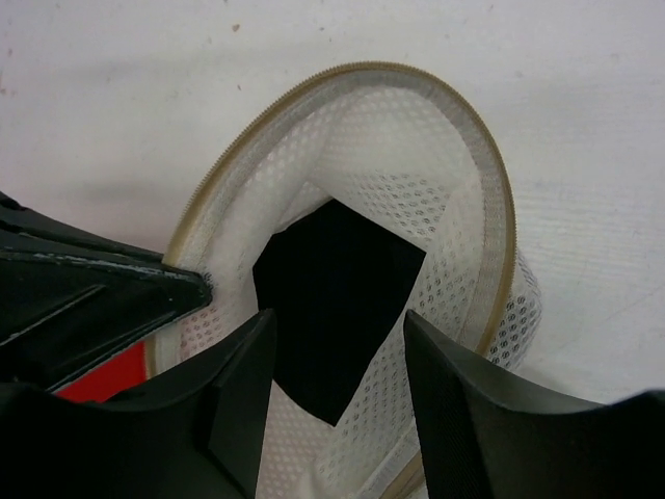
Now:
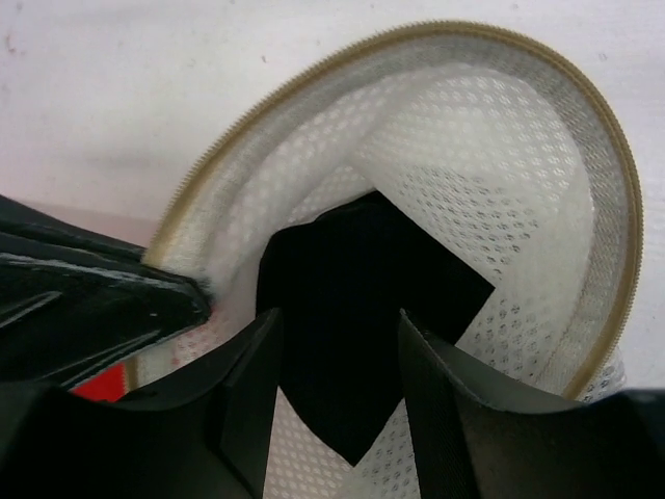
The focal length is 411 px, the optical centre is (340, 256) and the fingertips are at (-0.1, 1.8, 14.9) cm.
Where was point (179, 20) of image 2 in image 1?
[162, 60]
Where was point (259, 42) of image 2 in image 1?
[233, 74]
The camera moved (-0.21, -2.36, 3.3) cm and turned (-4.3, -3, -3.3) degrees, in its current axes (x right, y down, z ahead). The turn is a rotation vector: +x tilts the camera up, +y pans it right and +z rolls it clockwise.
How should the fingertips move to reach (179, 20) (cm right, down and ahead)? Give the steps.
Same point in image 1: (162, 60)
Lens distortion: small, but the parallax is too slight for a reliable depth
Depth by eye ≈ 28.4 cm
Right of the camera ≈ -11.4 cm
Down from the camera ≈ -16.6 cm
Offset = (right, down, depth) - fingertips = (-11.4, -16.6, 28.4) - (-0.1, 1.8, 14.9) = (-11.3, -18.4, 13.5) cm
Is that point where the fingertips would close? no
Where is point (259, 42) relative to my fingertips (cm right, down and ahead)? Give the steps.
Same point in image 1: (233, 74)
Lens distortion: small
Corrected for the turn = (233, 74) rotated by (4.3, 3, 3.3) degrees = (264, 33)
Disparity in y = 33 - 42 = -9 px, too small to triangulate
Depth by eye ≈ 26.0 cm
Right of the camera ≈ -5.2 cm
Down from the camera ≈ -13.7 cm
Offset = (right, down, depth) - fingertips = (-5.2, -13.7, 26.0) - (-0.1, 1.8, 14.9) = (-5.1, -15.5, 11.1) cm
Is that point where the fingertips would close? no
